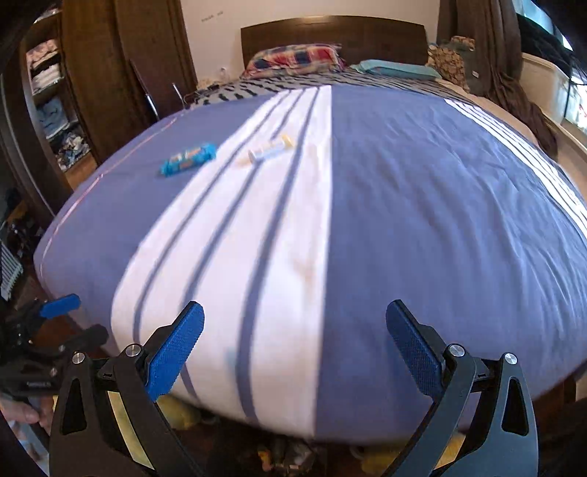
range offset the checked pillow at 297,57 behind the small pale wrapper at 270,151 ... 796 millimeters
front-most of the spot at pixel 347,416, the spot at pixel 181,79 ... The spot at pixel 347,416
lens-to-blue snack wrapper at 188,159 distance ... 329 millimeters
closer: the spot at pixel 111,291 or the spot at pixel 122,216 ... The spot at pixel 111,291
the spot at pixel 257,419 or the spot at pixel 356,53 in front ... The spot at pixel 257,419
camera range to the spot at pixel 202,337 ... 140 millimeters
